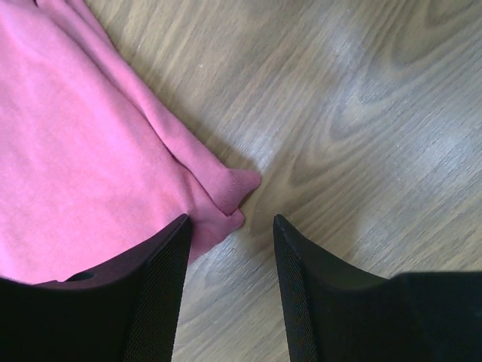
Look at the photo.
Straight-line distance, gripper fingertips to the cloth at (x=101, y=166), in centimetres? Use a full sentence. The separation between the fingertips and the cloth at (x=101, y=166) measures 7 centimetres.
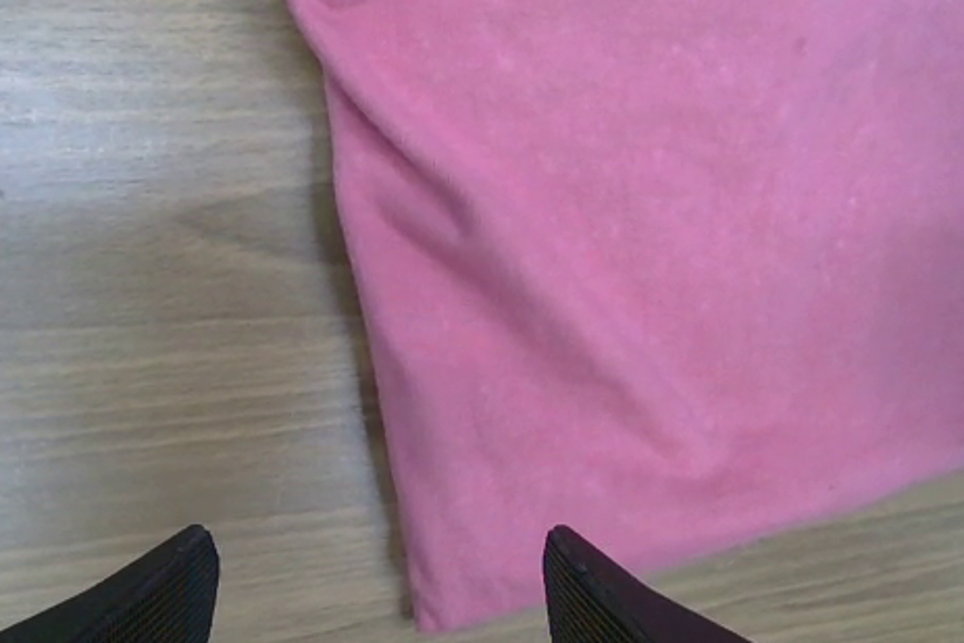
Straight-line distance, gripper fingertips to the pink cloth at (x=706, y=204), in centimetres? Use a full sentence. The separation between the fingertips and the pink cloth at (x=706, y=204) measures 14 centimetres.
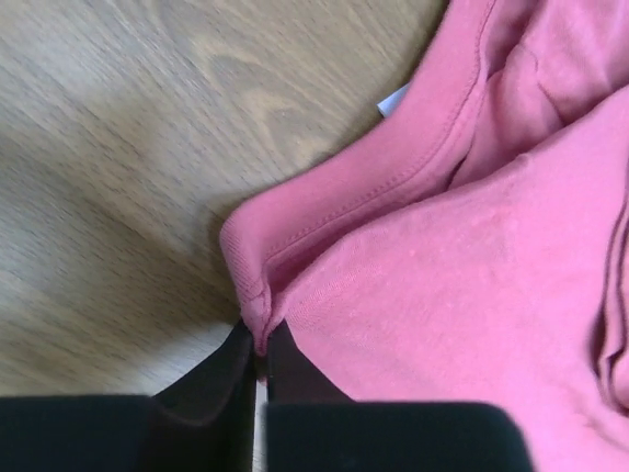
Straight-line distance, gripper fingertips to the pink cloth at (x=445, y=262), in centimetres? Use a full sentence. The separation between the fingertips and the pink cloth at (x=445, y=262) measures 8 centimetres.
